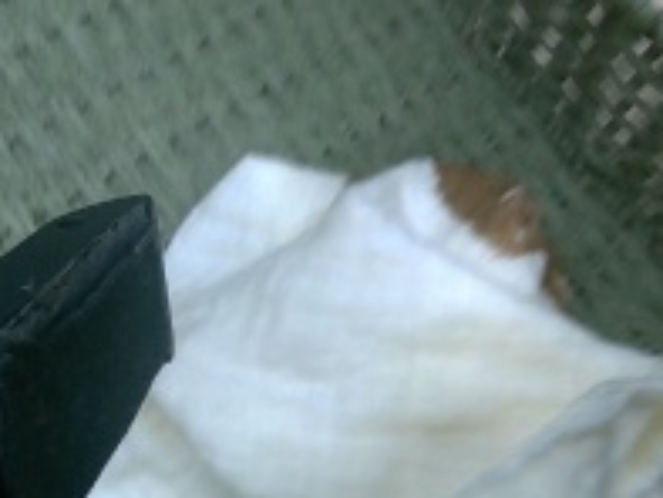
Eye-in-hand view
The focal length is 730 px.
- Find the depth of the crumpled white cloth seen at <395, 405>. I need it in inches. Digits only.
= 6.1
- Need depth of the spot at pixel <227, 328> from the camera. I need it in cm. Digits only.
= 17.0
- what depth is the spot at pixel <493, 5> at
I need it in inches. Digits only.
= 7.7
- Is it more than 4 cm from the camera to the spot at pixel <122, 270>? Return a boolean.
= true
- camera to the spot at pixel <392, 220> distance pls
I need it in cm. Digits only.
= 16.3
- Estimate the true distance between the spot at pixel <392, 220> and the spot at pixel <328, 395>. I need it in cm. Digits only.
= 4.1
